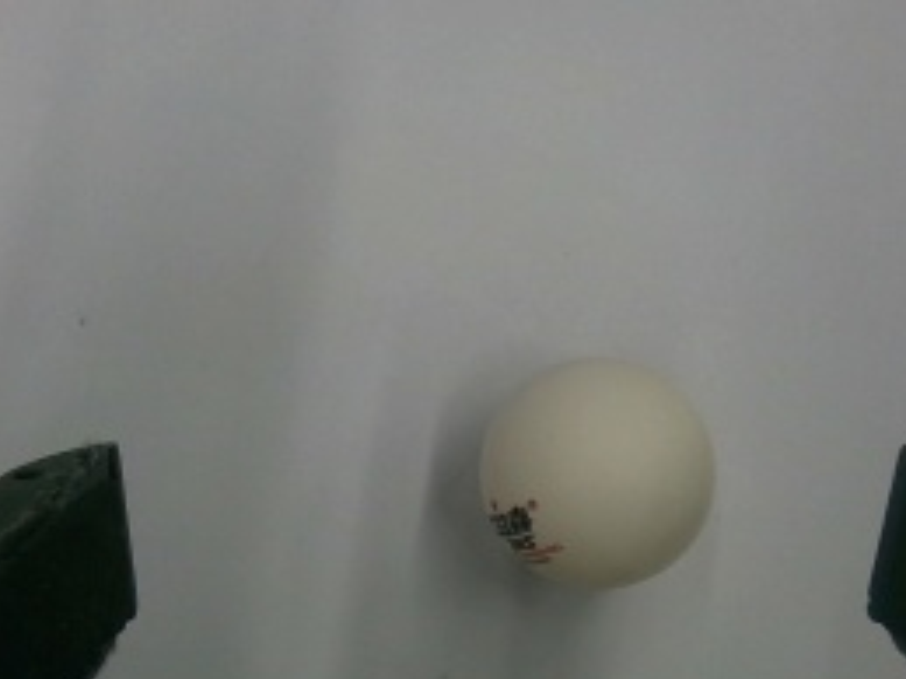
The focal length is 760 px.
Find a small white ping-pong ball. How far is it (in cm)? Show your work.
Location: (596, 474)
Edge pixels: (480, 476), (711, 476)
Size in pixels = 711 - 480 = 231 px
Real size ≈ 3.8 cm
Distance from the camera = focal length · real size / size in pixels = 760 · 3.8 / 231 = 12.5 cm
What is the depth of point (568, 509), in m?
0.12
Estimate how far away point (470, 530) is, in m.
0.16
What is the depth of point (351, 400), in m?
0.16
